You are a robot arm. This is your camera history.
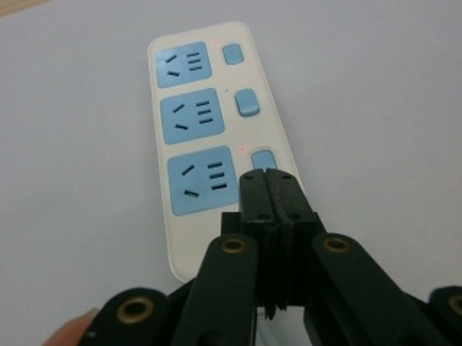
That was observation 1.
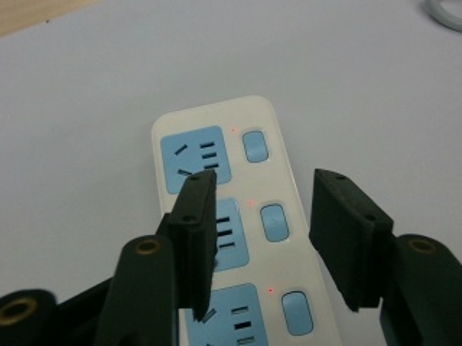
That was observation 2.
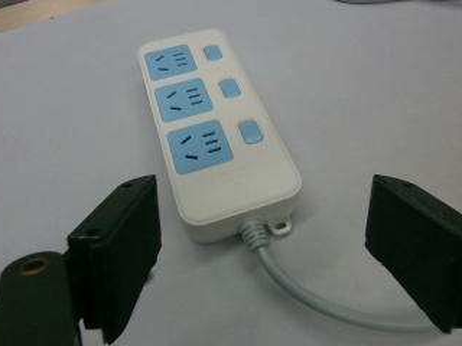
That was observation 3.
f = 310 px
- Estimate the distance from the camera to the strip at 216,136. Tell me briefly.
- The strip at 216,136 sits about 193 millimetres away.
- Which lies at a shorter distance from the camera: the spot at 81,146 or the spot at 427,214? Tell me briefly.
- The spot at 427,214 is closer.
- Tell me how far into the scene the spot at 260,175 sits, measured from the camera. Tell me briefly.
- Roughly 177 millimetres from the viewpoint.
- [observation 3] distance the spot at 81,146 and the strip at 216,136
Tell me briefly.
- Looks like 107 millimetres.
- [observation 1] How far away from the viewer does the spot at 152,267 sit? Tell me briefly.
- 174 millimetres or so.
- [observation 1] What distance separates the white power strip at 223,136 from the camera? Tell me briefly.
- About 174 millimetres.
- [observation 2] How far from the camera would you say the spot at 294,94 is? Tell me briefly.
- Maybe 212 millimetres.
